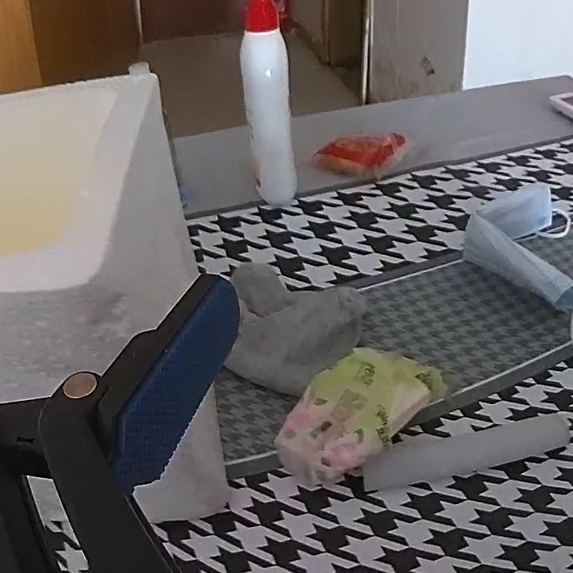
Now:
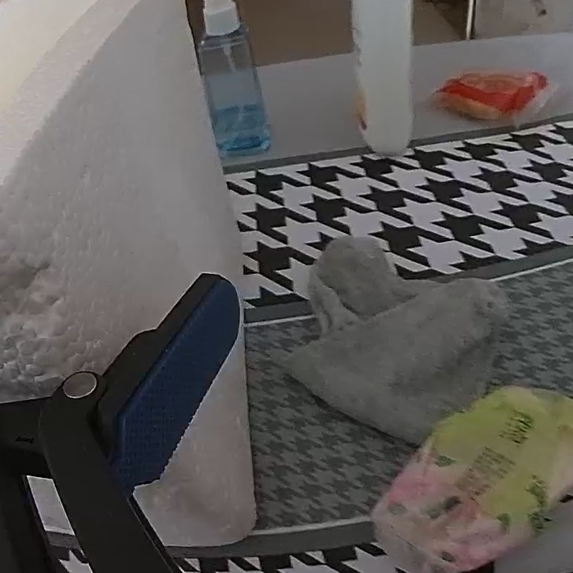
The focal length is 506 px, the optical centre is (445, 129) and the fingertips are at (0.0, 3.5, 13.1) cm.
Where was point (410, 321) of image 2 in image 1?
[296, 317]
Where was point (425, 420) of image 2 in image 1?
[308, 379]
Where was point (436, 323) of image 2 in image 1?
[314, 317]
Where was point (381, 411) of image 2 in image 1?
[280, 379]
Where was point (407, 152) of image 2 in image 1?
[293, 203]
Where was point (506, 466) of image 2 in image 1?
[361, 401]
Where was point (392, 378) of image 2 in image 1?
[285, 354]
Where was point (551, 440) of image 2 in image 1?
[389, 381]
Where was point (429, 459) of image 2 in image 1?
[309, 399]
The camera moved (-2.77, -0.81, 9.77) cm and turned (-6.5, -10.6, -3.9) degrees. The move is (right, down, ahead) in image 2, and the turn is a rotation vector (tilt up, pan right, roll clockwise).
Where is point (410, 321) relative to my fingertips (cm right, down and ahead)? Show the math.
Match in image 1: (296, 317)
Lens distortion: too large to triangulate
Depth by eye: about 21.0 cm
Right of the camera: about -1.5 cm
Down from the camera: about 8.4 cm
From the fingertips = (right, down, depth) - fingertips = (-1.5, 8.4, 21.0) - (0.0, 3.5, 13.1) = (-1.5, 4.9, 7.9) cm
Between the fingers? no
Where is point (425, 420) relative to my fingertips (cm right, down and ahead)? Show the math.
Match in image 1: (308, 379)
Lens distortion: significant, but it mostly cancels in the depth
Without the rotation = (308, 379) rotated by (6.5, 10.6, 3.9) degrees = (395, 298)
Shift in y = 298 - 420 = -122 px
Pixels from centre = 298 - 129 = 169 px
Depth = (focal length * move down - pixels from centre * move ahead) / shift = (506 * (-0.81) - 169 * 9.77) / (-122) = (-409.86 - 1651.13) / (-122) = -2060.99 / (-122) = 16.9 cm
Right of the camera: about -0.8 cm
Down from the camera: about 11.0 cm
From the fingertips = (right, down, depth) - fingertips = (-0.8, 11.0, 16.9) - (0.0, 3.5, 13.1) = (-0.8, 7.5, 3.8) cm
Between the fingers? no
